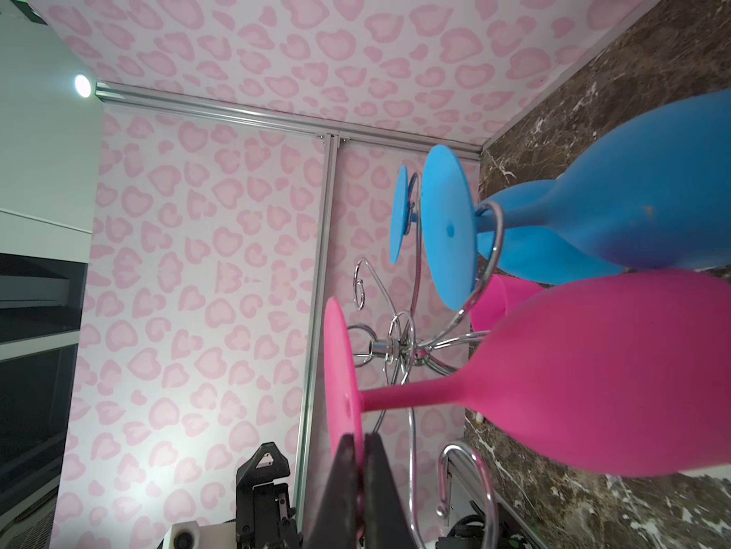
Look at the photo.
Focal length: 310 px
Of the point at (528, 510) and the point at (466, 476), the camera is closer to the point at (528, 510).
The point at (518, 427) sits 12.1 cm from the camera.
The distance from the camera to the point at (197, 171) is 76.0 cm.
